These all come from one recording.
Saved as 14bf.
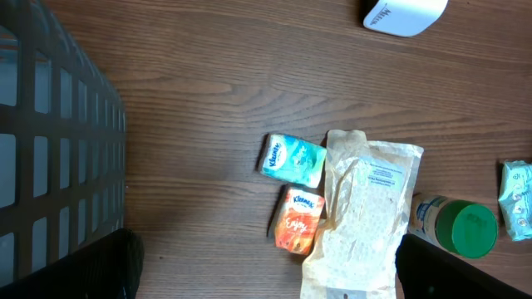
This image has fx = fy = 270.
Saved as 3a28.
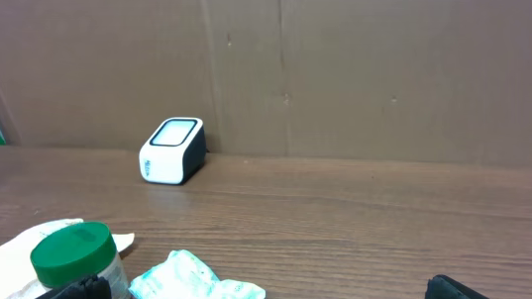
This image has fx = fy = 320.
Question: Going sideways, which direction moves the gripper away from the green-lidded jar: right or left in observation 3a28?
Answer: right

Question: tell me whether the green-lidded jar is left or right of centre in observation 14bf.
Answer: right

